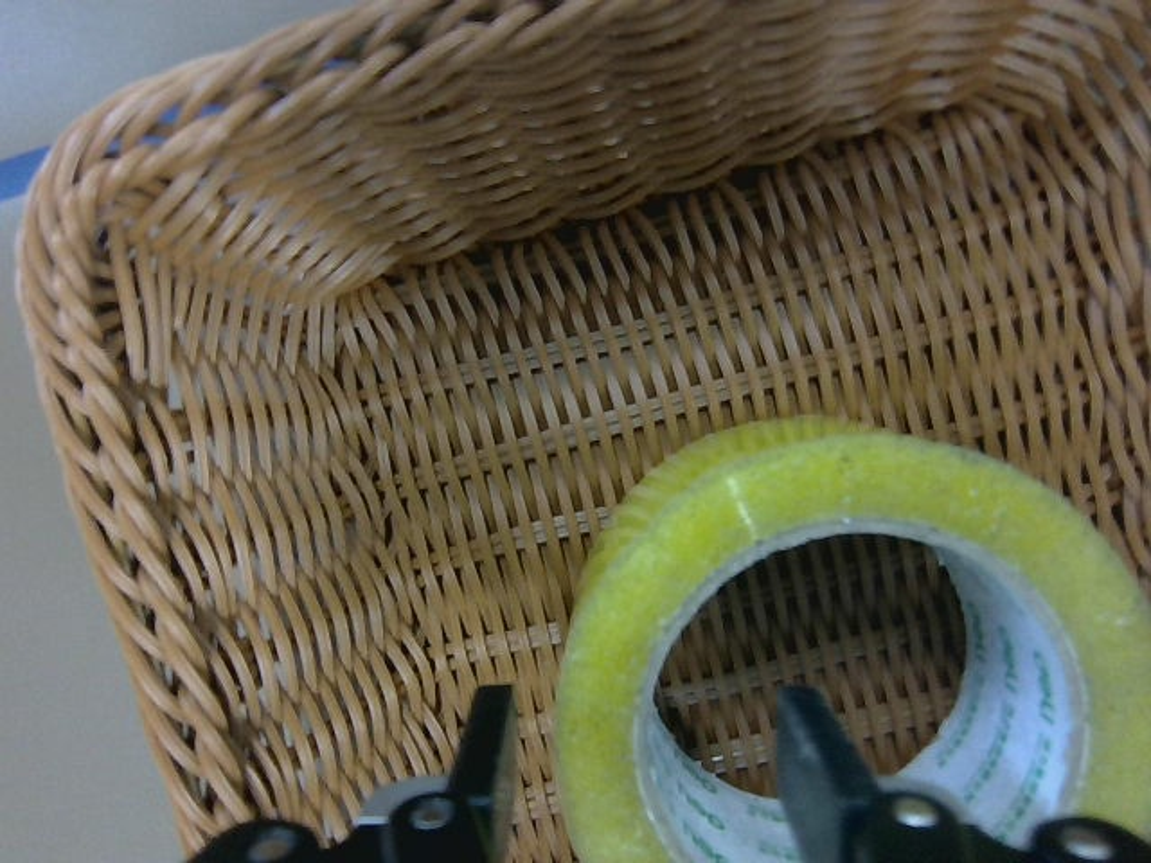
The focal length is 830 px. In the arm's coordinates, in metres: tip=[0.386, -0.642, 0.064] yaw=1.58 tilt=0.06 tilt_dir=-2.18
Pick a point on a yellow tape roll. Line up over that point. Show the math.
Yellow tape roll: at (1045, 736)
Spot straight below the gripper: (643, 712)
Gap right in the picture ≈ 0.088 m
Gap up in the picture ≈ -0.011 m
Picture right, in the arm's axes = (cos(yaw), sin(yaw)) = (cos(1.58), sin(1.58)) = (-0.009, 1.000)
Picture up, in the arm's axes = (-sin(yaw), cos(yaw)) = (-1.000, -0.009)
Move = gap right × picture right + gap up × picture up = 0.088 × (-0.009, 1.000) + (-0.011) × (-1.000, -0.009) = (0.010, 0.088) m
Goal = tip + move = (0.386, -0.642) + (0.010, 0.088) = (0.396, -0.554) m
Distance to move = √(0.010² + 0.088²) = 0.089 m
Lined up before the move (within 0.02 m)? 0.089 ≥ 0.02, so no
